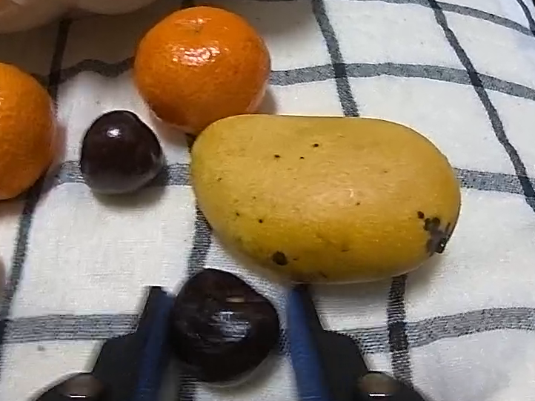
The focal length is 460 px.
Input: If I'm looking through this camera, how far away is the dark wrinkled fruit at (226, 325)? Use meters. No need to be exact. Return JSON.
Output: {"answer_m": 0.11}
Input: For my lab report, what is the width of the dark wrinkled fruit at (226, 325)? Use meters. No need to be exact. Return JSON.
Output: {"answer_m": 0.03}
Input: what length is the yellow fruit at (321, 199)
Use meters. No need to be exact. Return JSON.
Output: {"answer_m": 0.07}
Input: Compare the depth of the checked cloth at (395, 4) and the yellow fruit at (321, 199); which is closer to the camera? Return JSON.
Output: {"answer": "yellow fruit"}
